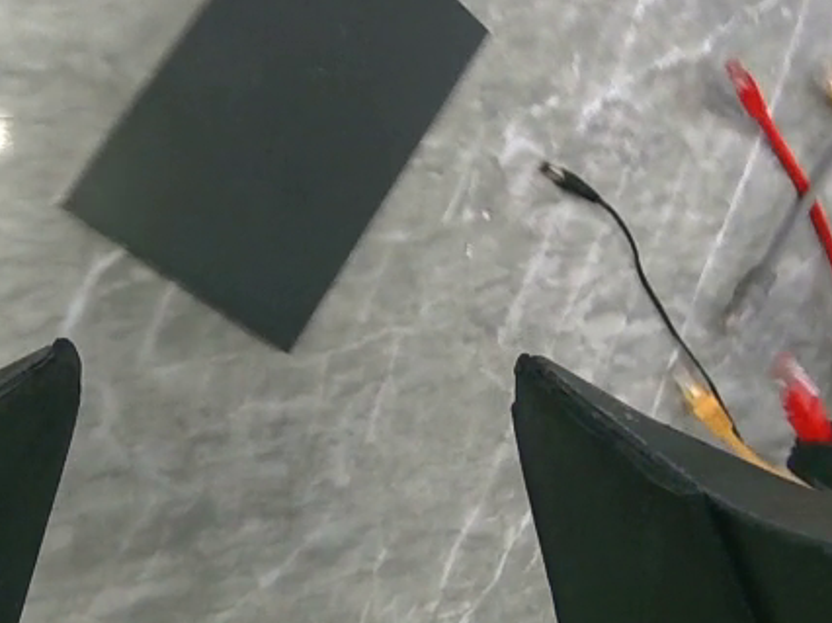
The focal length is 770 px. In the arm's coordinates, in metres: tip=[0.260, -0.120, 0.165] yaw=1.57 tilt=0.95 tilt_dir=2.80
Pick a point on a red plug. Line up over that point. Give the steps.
Red plug: at (801, 401)
Spot straight below the gripper: (139, 319)
Offset right in the image: about 0.222 m
Offset up in the image: about -0.028 m
Image right, in the arm's axes = (cos(yaw), sin(yaw)) = (cos(1.57), sin(1.57)) = (0.001, 1.000)
Image up, in the arm's axes = (-sin(yaw), cos(yaw)) = (-1.000, 0.001)
Move = offset right * image right + offset up * image up = 0.222 * (0.001, 1.000) + (-0.028) * (-1.000, 0.001) = (0.028, 0.222) m
Goal = tip + move = (0.260, -0.120) + (0.028, 0.222) = (0.288, 0.102) m
Length of the move = sqrt(0.028^2 + 0.222^2) = 0.224 m
Already lined up (within 0.02 m)? 0.224 >= 0.02, so no
